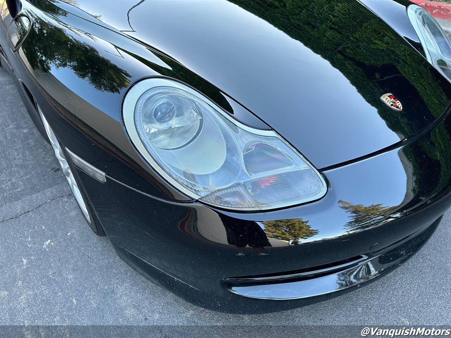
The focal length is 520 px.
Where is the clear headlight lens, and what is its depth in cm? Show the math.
Location: (214, 150)
Edge pixels: (124, 105), (315, 199)
Size in the image = sqrt((315 - 124)^2 + (199 - 105)^2) = 213 px
True size: about 52.8 cm
Depth = focal length * true size / size in the image = 520 * 52.8 / 213 = 128.9 cm
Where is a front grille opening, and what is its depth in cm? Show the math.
Location: (298, 272)
Edge pixels: (224, 281), (366, 258)
Size in the image = sqrt((366 - 224)^2 + (281 - 258)^2) = 144 px
True size: about 37.4 cm
Depth = focal length * true size / size in the image = 520 * 37.4 / 144 = 135.1 cm
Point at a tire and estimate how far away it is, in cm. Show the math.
Location: (72, 179)
Edge pixels: (36, 105), (99, 235)
Size in the image = sqrt((99 - 36)^2 + (235 - 105)^2) = 144 px
True size: about 47.8 cm
Depth = focal length * true size / size in the image = 520 * 47.8 / 144 = 172.6 cm
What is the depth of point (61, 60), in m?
1.438
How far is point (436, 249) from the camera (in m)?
1.793
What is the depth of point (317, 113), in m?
1.403
